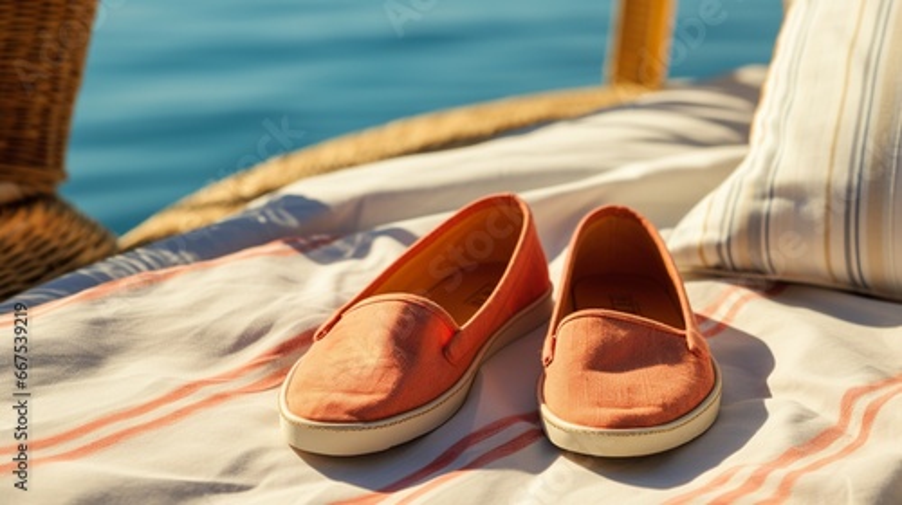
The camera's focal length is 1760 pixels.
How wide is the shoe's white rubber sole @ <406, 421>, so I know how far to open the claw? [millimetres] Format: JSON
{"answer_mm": 75}
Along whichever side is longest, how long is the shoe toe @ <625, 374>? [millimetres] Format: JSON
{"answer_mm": 91}
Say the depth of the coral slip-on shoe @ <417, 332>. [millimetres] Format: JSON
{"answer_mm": 983}
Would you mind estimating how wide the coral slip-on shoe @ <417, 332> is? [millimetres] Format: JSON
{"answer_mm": 81}
